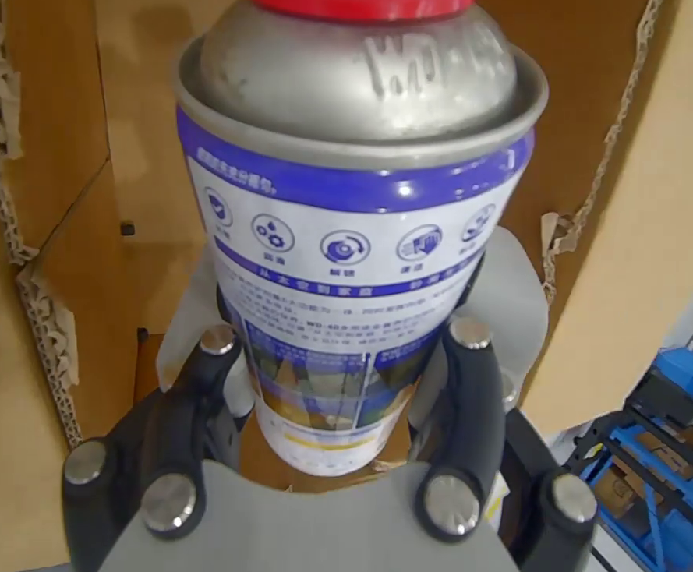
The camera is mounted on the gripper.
Input: Find the distance between the spot at column 61, row 429 and the camera. [cm]
Output: 12.7 centimeters.
Input: Estimate how far from the lens the spot at column 593, row 255 is. [cm]
Output: 19.0 centimeters.
Input: closest to cam between the spot at column 673, row 43 and the spot at column 431, row 242?
Output: The spot at column 431, row 242.
Input: Can you measure the spot at column 673, row 43 to the spot at column 606, row 487, in cm?
Output: 337.5 centimeters.
Input: In this picture, how far from the camera is the spot at column 606, row 487, in cm?
Output: 267.1 centimeters.
Input: Quick one: depth of the spot at column 309, row 351, in cm?
Output: 8.5 centimeters.
Input: Please determine how far apart the spot at column 18, row 55 and the spot at column 61, row 429 are. [cm]
Output: 12.2 centimeters.
Input: How far away from the viewer does the spot at column 18, row 55 sit, in cm?
Output: 9.0 centimeters.
